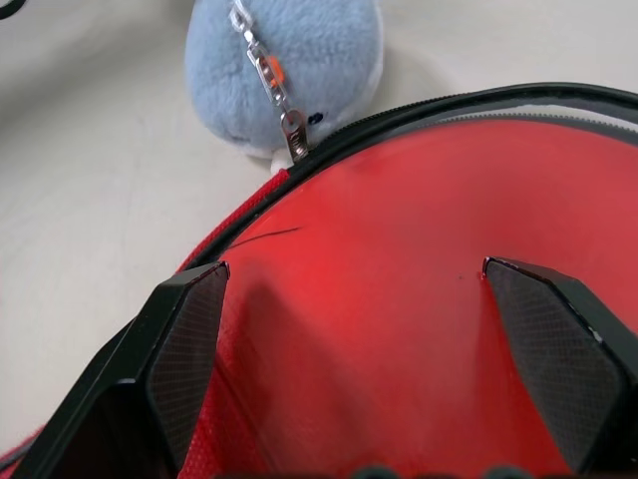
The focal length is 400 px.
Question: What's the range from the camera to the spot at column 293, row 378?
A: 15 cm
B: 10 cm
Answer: B

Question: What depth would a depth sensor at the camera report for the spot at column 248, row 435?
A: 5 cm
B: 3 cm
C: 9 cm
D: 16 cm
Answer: C

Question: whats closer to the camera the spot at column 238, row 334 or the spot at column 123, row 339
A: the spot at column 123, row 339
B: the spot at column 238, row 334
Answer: A

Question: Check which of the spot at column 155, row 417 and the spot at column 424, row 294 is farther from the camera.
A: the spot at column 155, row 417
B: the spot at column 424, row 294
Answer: B

